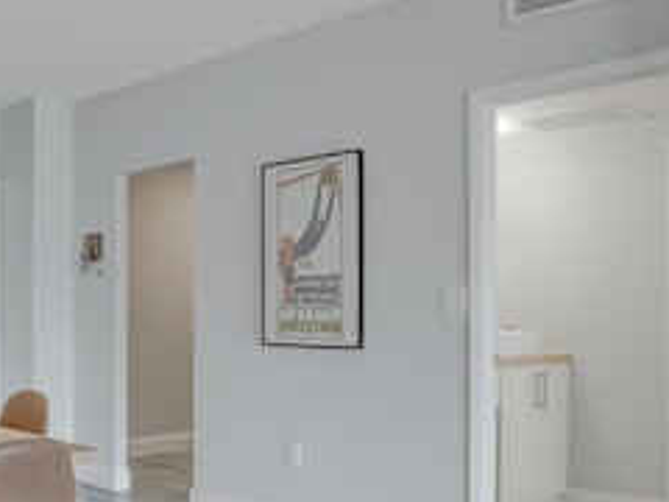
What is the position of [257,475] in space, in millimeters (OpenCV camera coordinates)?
(-411, 1196, 4613)

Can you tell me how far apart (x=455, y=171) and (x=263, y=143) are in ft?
3.83

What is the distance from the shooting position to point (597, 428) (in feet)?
17.7

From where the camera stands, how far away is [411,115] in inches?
163

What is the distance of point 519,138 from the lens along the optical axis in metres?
5.85

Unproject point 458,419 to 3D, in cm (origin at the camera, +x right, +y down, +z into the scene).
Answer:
(50, 72, 387)

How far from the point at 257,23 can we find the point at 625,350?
2791mm

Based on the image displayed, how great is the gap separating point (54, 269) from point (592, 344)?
11.0 ft

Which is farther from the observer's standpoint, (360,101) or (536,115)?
(536,115)

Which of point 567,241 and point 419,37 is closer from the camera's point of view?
point 419,37

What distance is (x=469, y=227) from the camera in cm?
389

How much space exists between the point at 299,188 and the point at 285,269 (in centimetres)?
41

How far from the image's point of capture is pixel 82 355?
5619 mm

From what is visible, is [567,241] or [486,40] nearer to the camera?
[486,40]

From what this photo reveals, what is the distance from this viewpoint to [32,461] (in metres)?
1.89

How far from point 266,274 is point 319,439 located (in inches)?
35.2

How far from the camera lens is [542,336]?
5715 millimetres

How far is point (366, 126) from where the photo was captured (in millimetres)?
4288

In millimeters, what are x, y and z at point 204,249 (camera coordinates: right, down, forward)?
(-746, -7, 4970)

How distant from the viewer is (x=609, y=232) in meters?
5.54

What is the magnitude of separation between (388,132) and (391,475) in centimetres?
156
